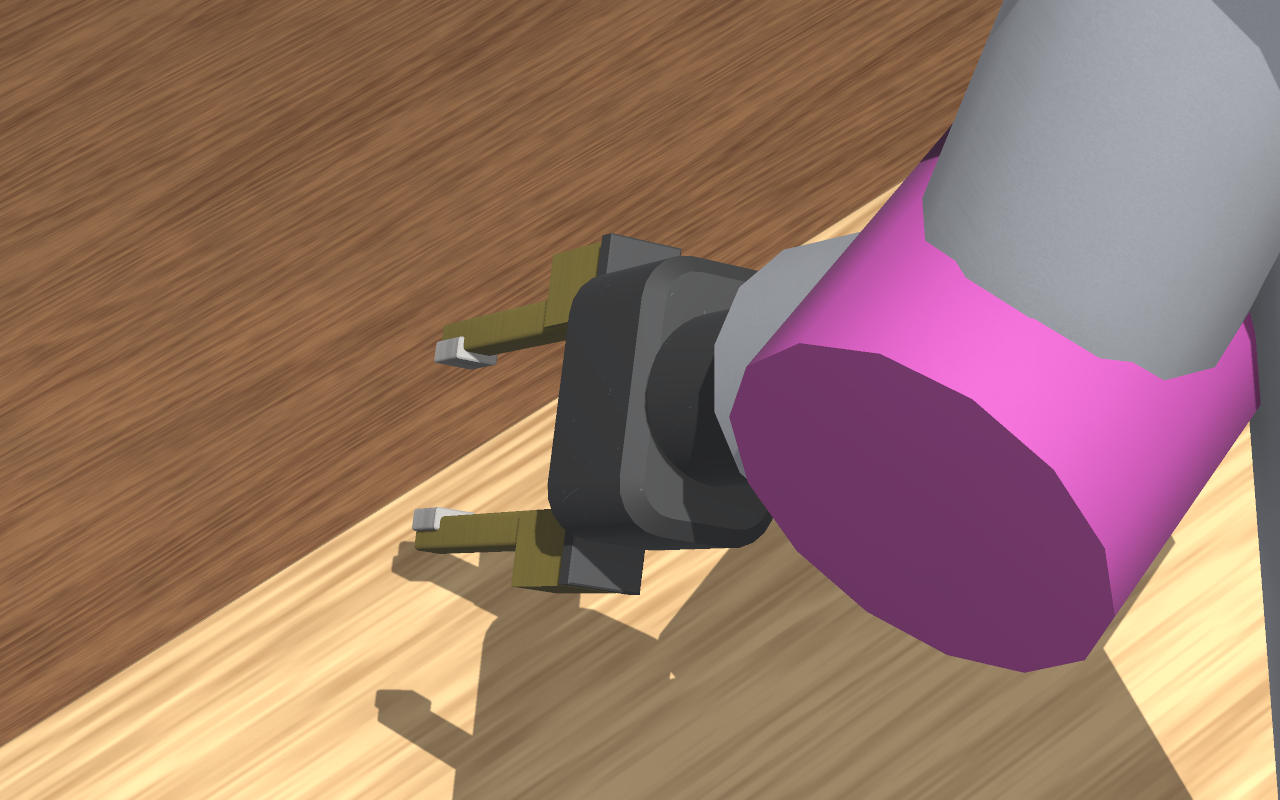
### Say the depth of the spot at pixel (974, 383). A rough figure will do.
The spot at pixel (974, 383) sits about 17 inches away.

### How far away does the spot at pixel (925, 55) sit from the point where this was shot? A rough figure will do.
The camera is 82 inches from the spot at pixel (925, 55).

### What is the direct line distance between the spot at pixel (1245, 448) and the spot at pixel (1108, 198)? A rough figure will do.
approx 24 inches

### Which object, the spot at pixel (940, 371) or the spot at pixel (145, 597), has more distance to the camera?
My answer is the spot at pixel (145, 597).

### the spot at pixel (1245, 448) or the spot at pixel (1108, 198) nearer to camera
The spot at pixel (1108, 198), by the look of it.

